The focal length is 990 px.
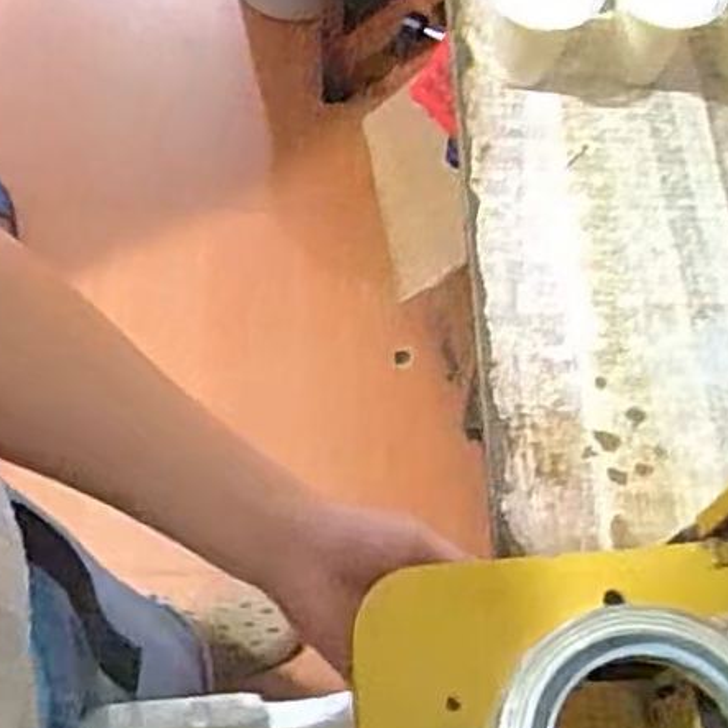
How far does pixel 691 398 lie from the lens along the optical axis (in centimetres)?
69.1

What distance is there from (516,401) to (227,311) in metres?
0.988

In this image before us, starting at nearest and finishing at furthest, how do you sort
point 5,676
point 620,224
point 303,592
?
point 5,676 → point 303,592 → point 620,224

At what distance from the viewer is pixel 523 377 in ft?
2.288

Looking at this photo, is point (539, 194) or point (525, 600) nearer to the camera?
point (525, 600)

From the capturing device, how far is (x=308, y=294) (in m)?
1.506

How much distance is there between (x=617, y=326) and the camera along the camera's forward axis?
0.718m

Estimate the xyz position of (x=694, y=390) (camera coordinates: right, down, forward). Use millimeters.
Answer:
(230, 18, 694)

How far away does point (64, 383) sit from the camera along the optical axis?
440mm

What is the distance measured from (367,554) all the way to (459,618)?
0.060m

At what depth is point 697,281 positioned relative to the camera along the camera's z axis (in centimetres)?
73.8

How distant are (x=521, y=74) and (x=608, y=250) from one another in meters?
0.163

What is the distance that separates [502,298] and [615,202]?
12.4 centimetres

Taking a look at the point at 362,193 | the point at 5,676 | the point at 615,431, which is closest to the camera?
the point at 5,676

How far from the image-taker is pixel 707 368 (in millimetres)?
703

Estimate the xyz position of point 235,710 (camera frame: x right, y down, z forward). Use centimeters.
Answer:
(-8.0, 21.7, 63.3)

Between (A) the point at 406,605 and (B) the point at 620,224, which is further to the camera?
(B) the point at 620,224

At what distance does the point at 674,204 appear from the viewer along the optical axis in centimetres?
76.5

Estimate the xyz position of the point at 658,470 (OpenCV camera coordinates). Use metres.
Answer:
(0.196, 0.071, 0.667)

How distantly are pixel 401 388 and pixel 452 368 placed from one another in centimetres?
9.0

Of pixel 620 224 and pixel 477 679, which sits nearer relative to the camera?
pixel 477 679

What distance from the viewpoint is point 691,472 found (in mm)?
663

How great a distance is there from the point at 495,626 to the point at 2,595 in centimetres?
24.9
